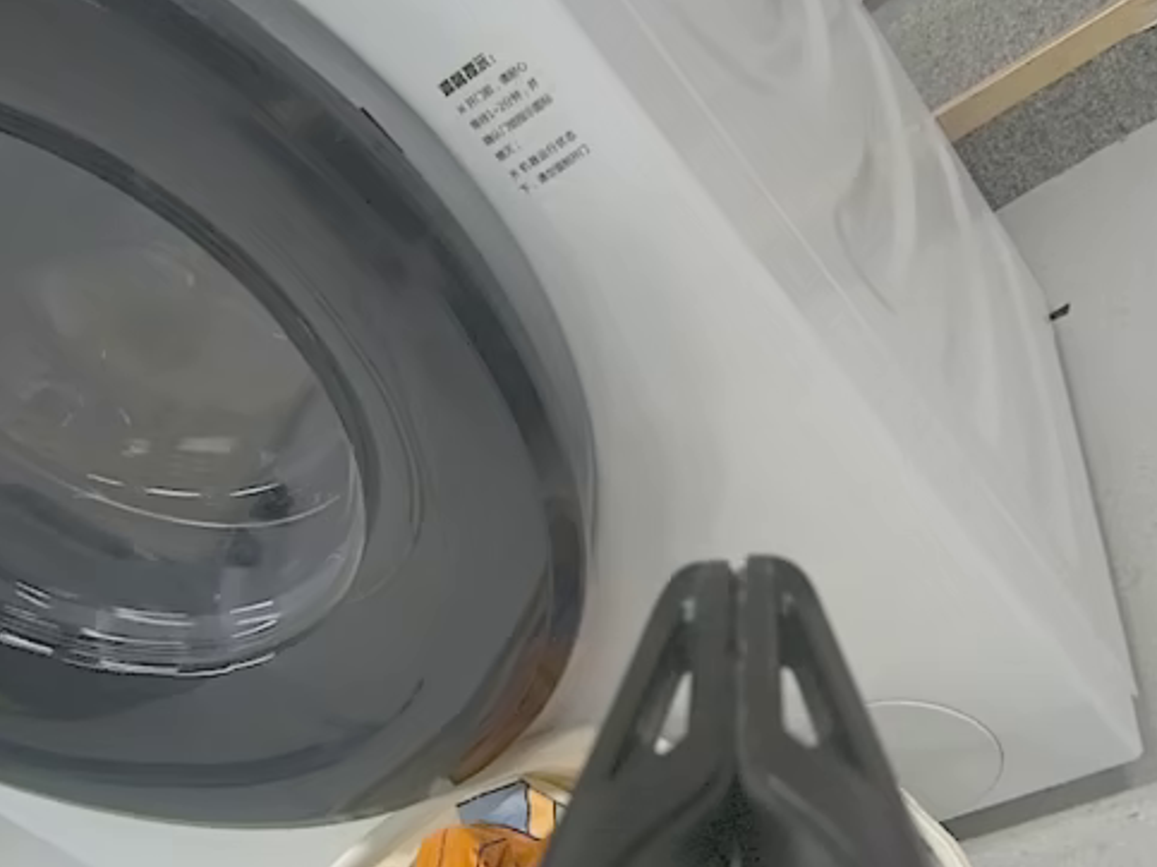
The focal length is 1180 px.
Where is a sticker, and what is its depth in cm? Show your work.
Position in the image: (497, 94)
Edges: (469, 61), (561, 174)
Size in the image = sqrt((561 - 469)^2 + (174 - 61)^2) = 146 px
True size: about 4.8 cm
Distance = focal length * true size / size in the image = 1180 * 4.8 / 146 = 38.8 cm
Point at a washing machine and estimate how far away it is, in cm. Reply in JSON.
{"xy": [135, 202], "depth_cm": 42.2}
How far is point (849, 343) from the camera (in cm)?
47.2
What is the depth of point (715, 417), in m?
0.48
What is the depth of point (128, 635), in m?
0.61
